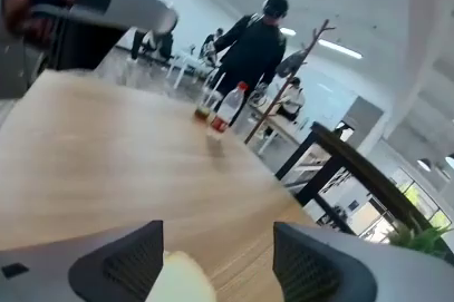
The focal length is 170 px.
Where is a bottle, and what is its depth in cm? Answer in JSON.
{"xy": [233, 100], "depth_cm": 58.8}
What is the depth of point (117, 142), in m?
0.384
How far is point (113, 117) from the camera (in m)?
0.448
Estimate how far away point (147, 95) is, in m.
0.679
